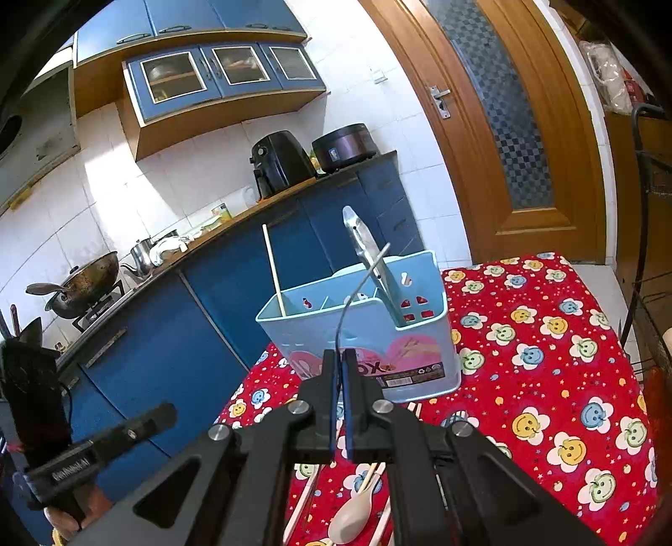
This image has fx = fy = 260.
<question>Work out how far the point at [376, 120] is from the camera's viewpoint. (Unit: cm) Tell me briefly.</question>
<answer>Roughly 122.3 cm.</answer>
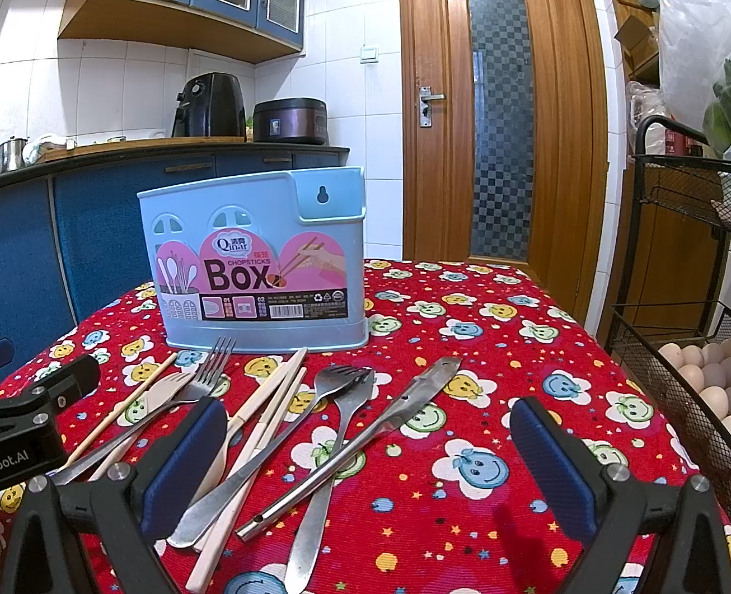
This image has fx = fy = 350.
<question>Work out how far the point at [658, 322] is from the camera's viewpoint. (Unit: cm) Tell me briefly.</question>
<answer>Roughly 67.4 cm.</answer>
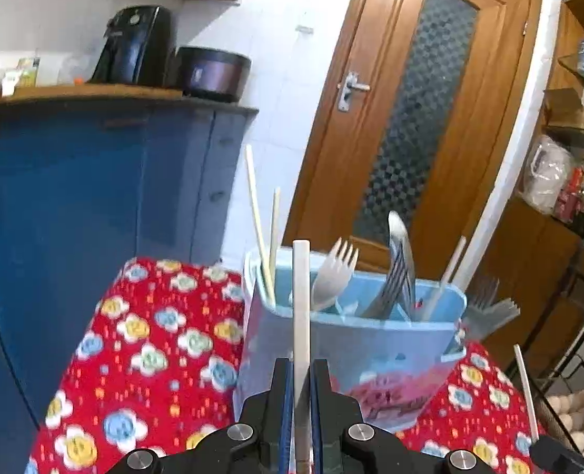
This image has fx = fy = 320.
<question>Work out how far the point at [494, 266] is from the camera's viewpoint. (Unit: cm) Tell me briefly.</question>
<answer>Roughly 118.1 cm.</answer>
